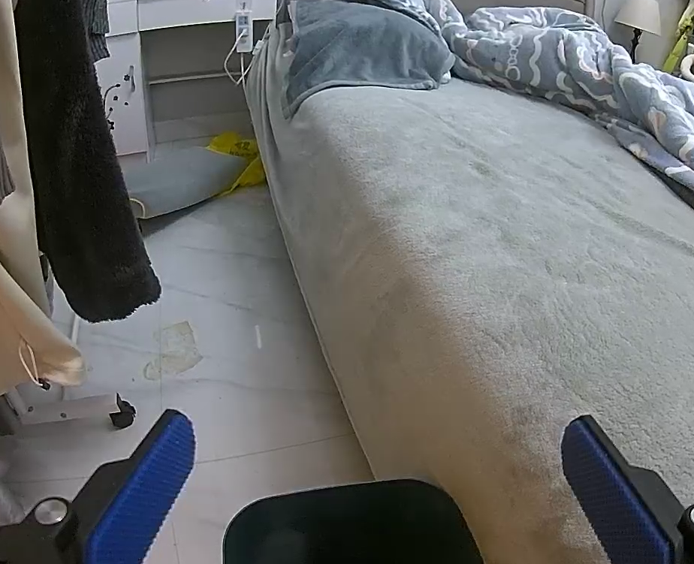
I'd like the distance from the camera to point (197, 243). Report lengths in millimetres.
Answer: 1210 mm.
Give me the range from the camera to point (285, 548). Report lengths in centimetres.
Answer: 45.0 cm.
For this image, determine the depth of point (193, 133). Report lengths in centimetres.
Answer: 177.1 cm.
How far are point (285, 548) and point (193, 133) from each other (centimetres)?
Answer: 170.2 cm.
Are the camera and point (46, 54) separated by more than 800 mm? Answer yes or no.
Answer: No.
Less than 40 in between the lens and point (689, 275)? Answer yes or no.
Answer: Yes.
